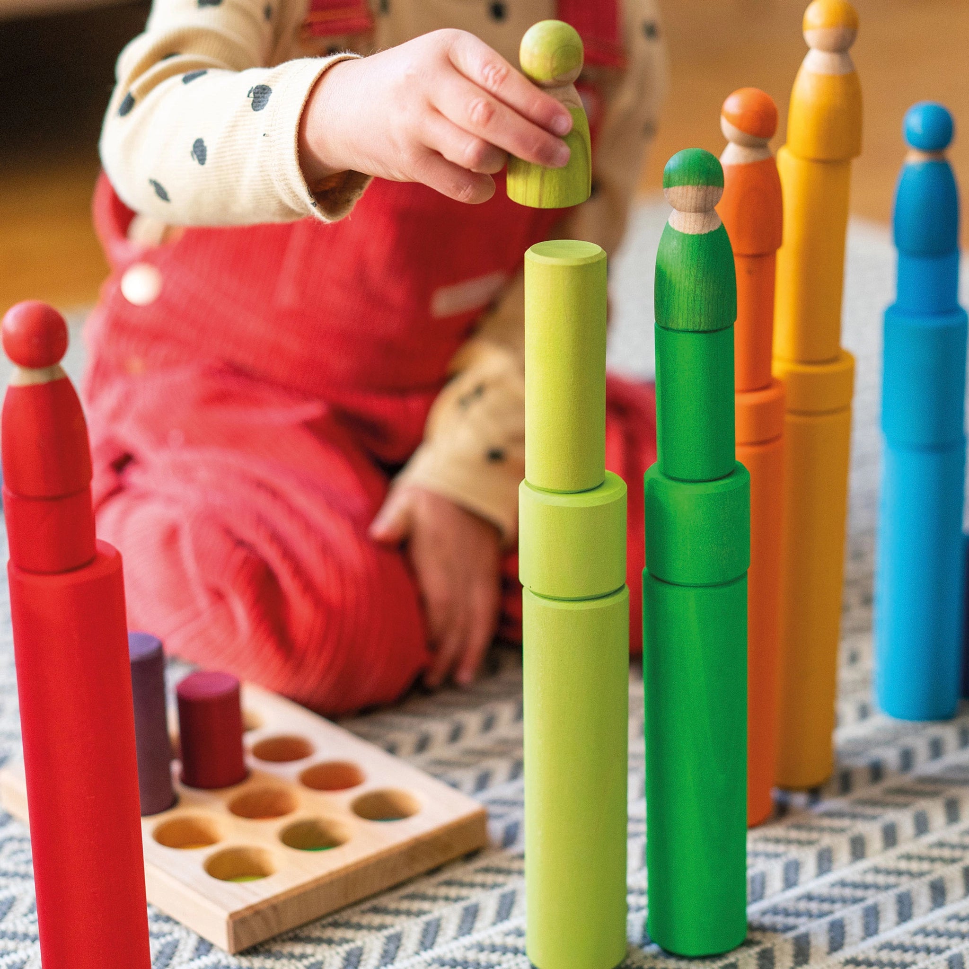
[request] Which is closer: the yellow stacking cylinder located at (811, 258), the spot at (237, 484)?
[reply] the yellow stacking cylinder located at (811, 258)
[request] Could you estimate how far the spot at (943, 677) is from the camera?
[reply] 0.985m
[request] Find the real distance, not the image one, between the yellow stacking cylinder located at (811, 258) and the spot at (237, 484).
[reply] 0.301m
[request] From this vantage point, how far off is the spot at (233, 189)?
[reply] 0.806m
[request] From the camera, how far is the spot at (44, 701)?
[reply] 0.717m
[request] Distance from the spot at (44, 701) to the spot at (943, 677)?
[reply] 0.419m
